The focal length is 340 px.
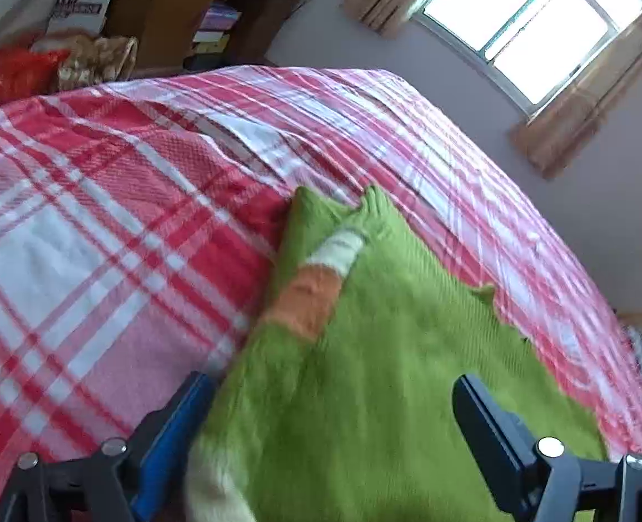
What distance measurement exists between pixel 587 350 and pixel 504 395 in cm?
43.5

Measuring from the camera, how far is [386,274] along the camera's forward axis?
0.158 metres

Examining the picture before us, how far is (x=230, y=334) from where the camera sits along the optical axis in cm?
12.8

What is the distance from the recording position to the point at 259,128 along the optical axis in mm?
235

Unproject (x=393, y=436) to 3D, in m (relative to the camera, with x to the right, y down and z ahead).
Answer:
(0.028, 0.067, 0.117)

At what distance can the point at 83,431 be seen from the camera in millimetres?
77

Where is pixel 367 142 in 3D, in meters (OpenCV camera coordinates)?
(0.050, -0.130, 0.356)

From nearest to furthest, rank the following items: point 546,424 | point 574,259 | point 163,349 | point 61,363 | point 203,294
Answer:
point 61,363 < point 163,349 < point 203,294 < point 546,424 < point 574,259

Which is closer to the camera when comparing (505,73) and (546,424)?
(546,424)

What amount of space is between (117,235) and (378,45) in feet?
6.886

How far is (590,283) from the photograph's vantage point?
106.7 centimetres

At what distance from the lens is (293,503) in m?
0.079

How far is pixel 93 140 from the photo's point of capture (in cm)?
14.8

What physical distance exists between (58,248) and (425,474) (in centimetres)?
17.5

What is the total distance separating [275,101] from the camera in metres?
0.313

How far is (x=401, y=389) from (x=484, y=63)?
7.039 ft

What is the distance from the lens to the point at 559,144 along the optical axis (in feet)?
5.020

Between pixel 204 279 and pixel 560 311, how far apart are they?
0.555 m

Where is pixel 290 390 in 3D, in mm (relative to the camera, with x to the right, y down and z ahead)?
(-10, 40, 101)

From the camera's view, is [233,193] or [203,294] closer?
[203,294]

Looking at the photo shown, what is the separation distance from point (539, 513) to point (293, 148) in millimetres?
251

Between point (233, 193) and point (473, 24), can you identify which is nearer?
point (233, 193)

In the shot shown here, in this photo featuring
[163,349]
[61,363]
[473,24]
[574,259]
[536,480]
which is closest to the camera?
[536,480]
